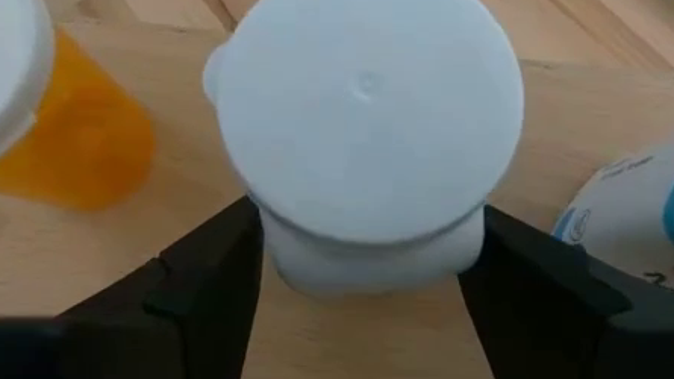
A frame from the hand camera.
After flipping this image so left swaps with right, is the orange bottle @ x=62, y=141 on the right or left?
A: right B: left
A
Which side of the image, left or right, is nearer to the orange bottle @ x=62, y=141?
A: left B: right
A
